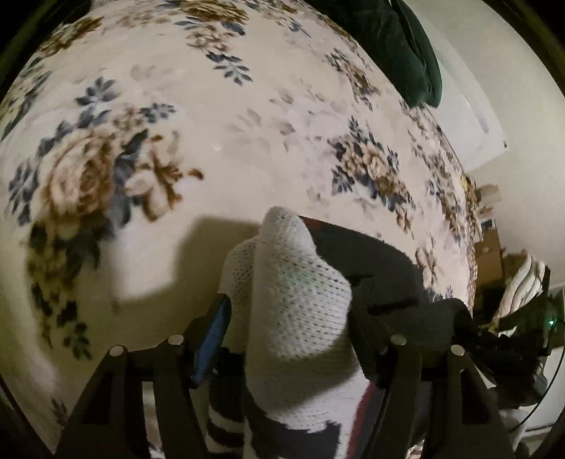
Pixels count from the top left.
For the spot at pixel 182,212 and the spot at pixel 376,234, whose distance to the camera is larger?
spot at pixel 376,234

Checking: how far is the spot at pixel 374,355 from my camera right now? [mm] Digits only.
68

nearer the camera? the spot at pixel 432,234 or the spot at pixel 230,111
spot at pixel 230,111

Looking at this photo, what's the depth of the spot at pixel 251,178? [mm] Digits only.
196

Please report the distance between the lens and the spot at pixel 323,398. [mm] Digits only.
85

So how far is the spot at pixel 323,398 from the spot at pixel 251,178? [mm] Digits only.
183

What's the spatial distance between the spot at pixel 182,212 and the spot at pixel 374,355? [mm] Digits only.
159

